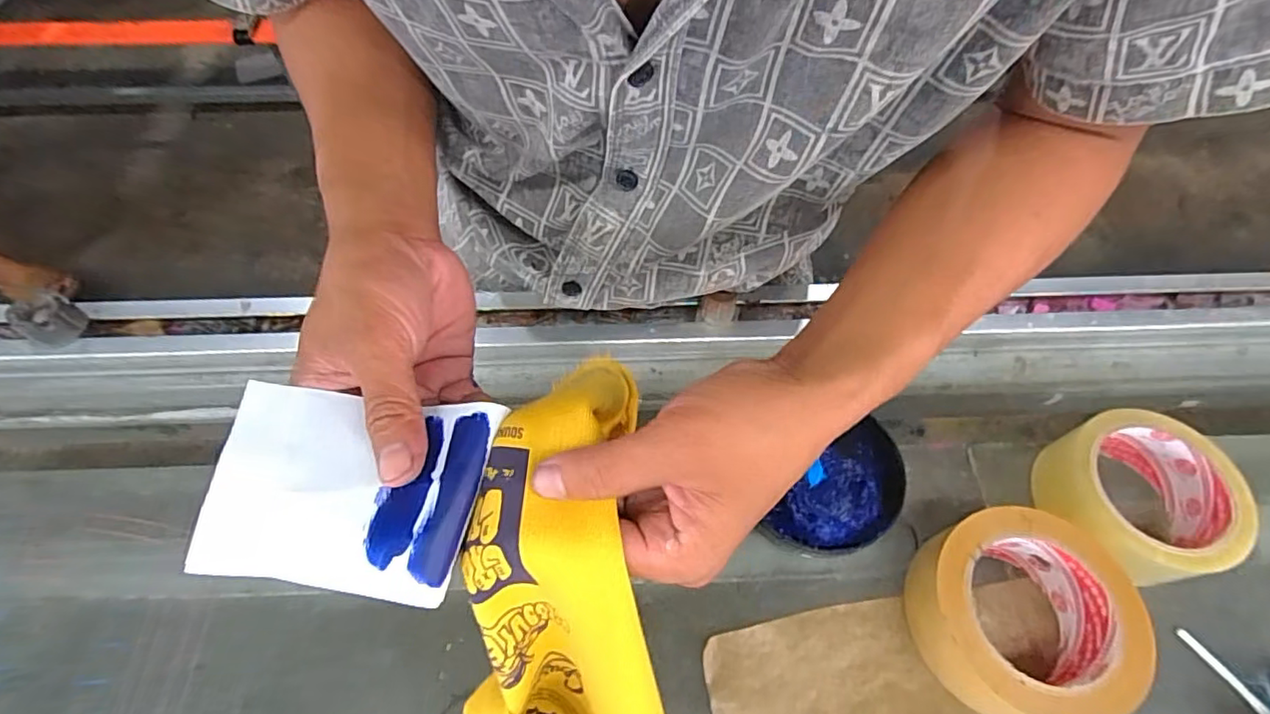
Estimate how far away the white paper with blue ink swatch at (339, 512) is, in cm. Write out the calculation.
Edges: (212, 474), (472, 510)
Actual size ≈ 10.5 cm
Apparent size = √((472 − 212)² + (510 − 474)²) = 262 px
Focal length ≈ 580 px
Distance = focal length × actual size / apparent size = 580 × 10.5 / 262 = 23.2 cm
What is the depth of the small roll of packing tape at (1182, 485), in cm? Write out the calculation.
Edges: (1068, 432), (1239, 565)
Actual size ≈ 14.0 cm
Apparent size = √((1239 − 1068)² + (565 − 432)²) = 217 px
Distance = focal length × actual size / apparent size = 580 × 14.0 / 217 = 37.4 cm
